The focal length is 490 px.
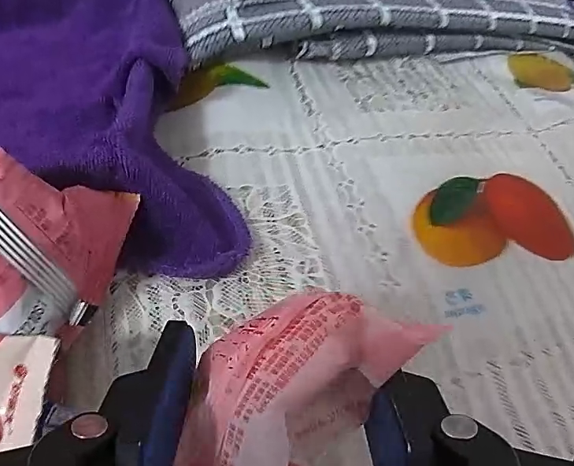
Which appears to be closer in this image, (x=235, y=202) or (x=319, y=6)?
(x=235, y=202)

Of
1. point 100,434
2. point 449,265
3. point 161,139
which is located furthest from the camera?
point 161,139

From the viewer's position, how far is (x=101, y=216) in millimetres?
151

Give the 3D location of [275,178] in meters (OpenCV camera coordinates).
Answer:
(-0.005, -0.023, 0.204)

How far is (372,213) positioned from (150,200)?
0.09 m

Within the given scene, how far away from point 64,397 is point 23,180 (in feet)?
0.23

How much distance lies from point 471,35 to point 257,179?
189 mm

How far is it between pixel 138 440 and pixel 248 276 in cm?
10.2

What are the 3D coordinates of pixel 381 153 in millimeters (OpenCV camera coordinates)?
(43, -36, 218)

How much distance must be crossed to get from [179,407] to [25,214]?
2.83 inches

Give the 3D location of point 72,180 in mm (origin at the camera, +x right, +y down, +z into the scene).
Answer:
(-74, -18, 157)

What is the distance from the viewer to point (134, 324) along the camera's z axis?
0.16 metres

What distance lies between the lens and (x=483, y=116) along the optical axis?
0.24 metres

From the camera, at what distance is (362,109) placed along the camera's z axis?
0.24 metres

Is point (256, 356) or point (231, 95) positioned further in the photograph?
point (231, 95)

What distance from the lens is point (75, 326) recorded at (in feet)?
0.47

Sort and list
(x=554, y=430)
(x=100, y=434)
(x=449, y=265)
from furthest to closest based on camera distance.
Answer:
(x=449, y=265), (x=554, y=430), (x=100, y=434)

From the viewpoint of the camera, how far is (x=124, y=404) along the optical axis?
8.0 cm

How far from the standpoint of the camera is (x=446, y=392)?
14.6cm

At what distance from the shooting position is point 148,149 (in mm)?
176

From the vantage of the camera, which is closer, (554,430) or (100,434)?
(100,434)

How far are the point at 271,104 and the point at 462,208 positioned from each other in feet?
0.35

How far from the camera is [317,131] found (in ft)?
0.74
